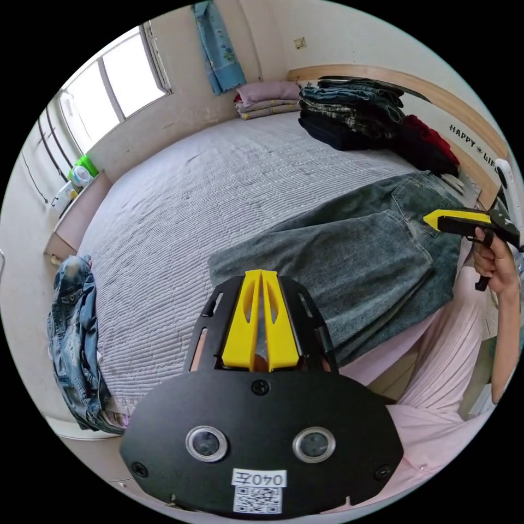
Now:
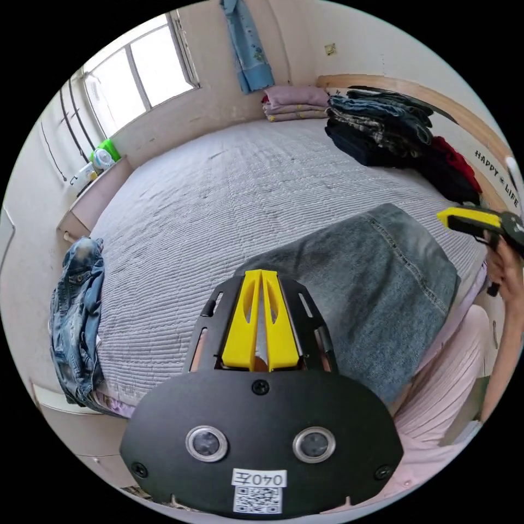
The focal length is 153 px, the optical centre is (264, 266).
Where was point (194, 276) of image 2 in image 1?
[186, 273]
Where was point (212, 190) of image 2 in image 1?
[194, 190]
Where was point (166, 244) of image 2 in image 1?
[155, 248]
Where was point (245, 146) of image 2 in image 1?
[222, 145]
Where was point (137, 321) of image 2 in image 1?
[135, 328]
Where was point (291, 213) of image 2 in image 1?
[274, 201]
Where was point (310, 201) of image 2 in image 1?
[291, 188]
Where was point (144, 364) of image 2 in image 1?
[148, 371]
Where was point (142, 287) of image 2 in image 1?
[135, 294]
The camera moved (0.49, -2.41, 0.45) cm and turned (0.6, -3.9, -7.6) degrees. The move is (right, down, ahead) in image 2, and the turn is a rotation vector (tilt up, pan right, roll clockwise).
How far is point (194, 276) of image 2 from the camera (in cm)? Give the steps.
In image 1: (186, 273)
Lens distortion: too large to triangulate
Estimated depth ≈ 31.0 cm
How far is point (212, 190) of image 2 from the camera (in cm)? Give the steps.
In image 1: (194, 190)
Lens distortion: too large to triangulate
Estimated depth ≈ 51.0 cm
